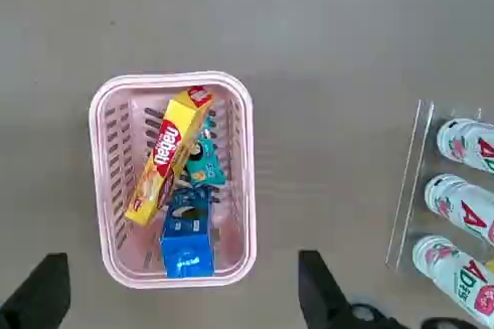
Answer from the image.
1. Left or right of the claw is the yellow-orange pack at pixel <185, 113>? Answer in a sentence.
The side of the gripper that the yellow-orange pack at pixel <185, 113> is on is the left.
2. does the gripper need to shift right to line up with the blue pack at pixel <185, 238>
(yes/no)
No
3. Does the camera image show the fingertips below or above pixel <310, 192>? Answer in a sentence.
In the camera image, the fingertips are below pixel <310, 192>.
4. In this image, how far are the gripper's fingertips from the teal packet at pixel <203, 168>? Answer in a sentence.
From the fingertips, the distance to the teal packet at pixel <203, 168> comes to 0.448 m.
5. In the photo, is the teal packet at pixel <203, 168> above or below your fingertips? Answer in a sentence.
The teal packet at pixel <203, 168> appears above the fingertips in the photo.
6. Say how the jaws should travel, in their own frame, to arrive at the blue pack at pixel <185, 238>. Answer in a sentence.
In the end effector's own frame, reaching the blue pack at pixel <185, 238> takes a move of 0.020 m to the left, 0.128 m down and 0.302 m forward.
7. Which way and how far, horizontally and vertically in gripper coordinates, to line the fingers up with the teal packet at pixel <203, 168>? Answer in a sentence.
Aligning the claw with the teal packet at pixel <203, 168> in the gripper's frame takes 0.001 m to the left and 0.076 m down.
